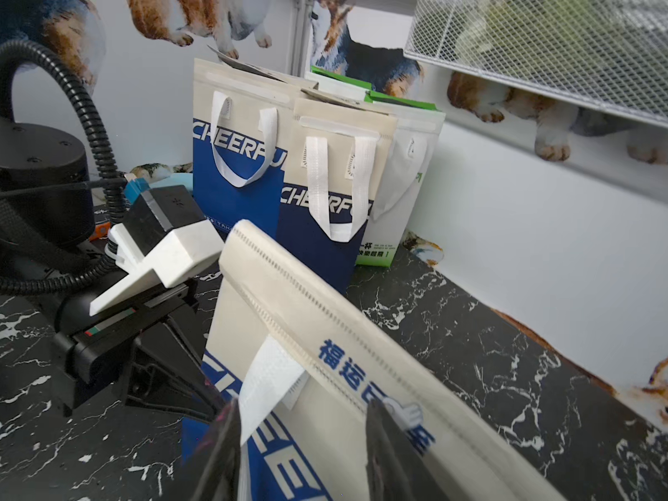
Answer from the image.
Operator: Which of the point at x=311, y=388 and the point at x=579, y=376 is at the greater distance from the camera?
Robot: point at x=579, y=376
Operator: So how far away from us is the point at x=322, y=240 in this picture (millimeters)?
Robot: 376
Operator: Compute the depth of the point at x=90, y=226 in camera coordinates. (in millimeters)
Robot: 174
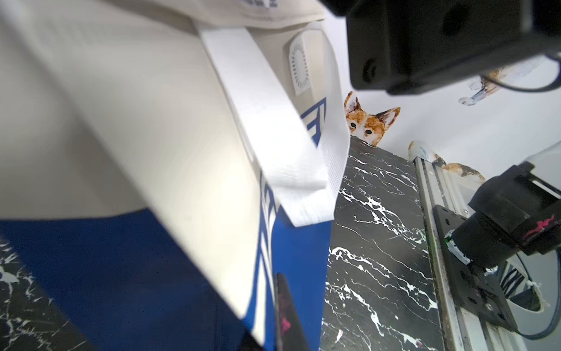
Operator: Which of the point at x=449, y=308 and the point at x=506, y=102 is at the greater distance from the camera?
Robot: point at x=506, y=102
Operator: So how far away from us is the point at x=493, y=154 in this picture (millimeters)?
Robot: 533
Operator: Compute the depth of the point at x=328, y=311 in camera coordinates. (in millimeters)
Robot: 242
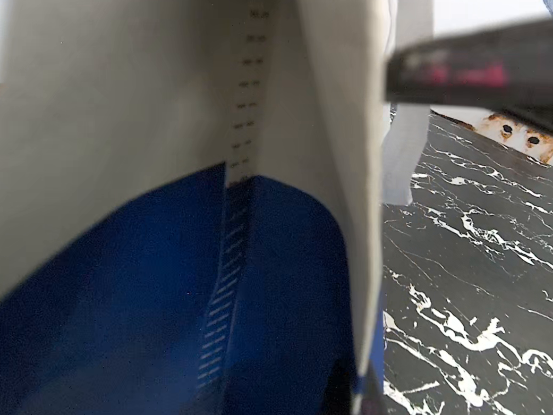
Operator: Which of the point at x=490, y=284 and the point at x=537, y=194 is at the greater distance from the camera?
Robot: point at x=537, y=194
Operator: So how far away from us is the point at x=547, y=248 in this picture (millimeters)?
Robot: 353
Operator: Compute the depth of the point at x=487, y=365 in camera coordinates. (in millimeters)
Robot: 251
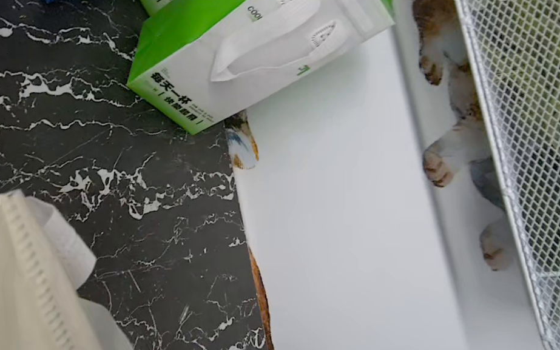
Operator: Which of the point at x=381, y=37 and the point at x=80, y=213 is at the greater distance from the camera?
Robot: point at x=381, y=37
Operator: So how far away from us is the point at x=437, y=322 in this picture (millimeters)?
Robot: 531
Operator: Compute the depth of the point at x=265, y=114 in camera coordinates. (in millimeters)
Robot: 623
